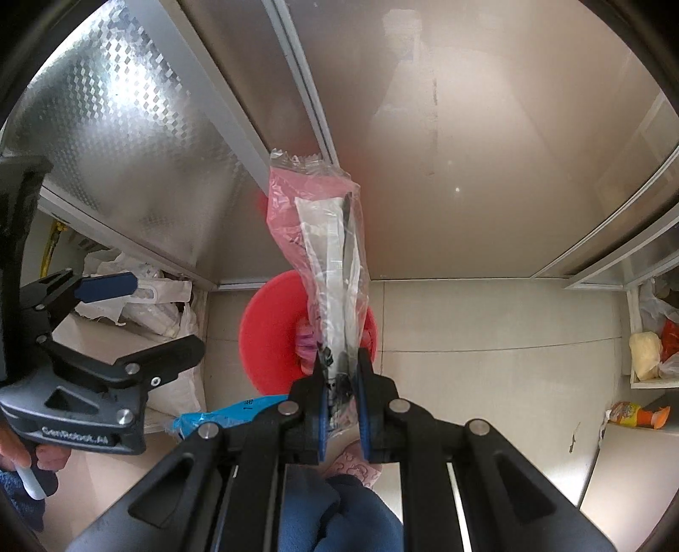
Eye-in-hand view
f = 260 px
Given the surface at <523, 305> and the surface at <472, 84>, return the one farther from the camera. the surface at <523, 305>
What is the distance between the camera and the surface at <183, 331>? Somewhere near 19.7 inches.
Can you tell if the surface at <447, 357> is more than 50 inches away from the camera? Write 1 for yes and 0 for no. 0
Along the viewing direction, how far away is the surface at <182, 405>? Its depth is about 18.6 inches.
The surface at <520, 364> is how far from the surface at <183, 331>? It's about 29.8 inches.
